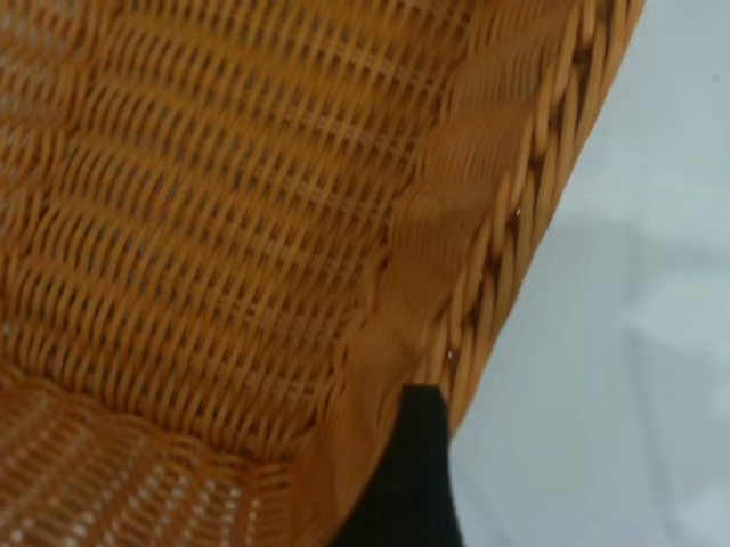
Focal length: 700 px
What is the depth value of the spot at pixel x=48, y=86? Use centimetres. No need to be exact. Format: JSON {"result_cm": 25}
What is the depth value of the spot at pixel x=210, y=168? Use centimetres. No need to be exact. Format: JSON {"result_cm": 25}
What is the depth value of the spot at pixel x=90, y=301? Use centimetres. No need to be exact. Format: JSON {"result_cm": 25}
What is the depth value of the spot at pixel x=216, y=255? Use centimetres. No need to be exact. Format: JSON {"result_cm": 25}
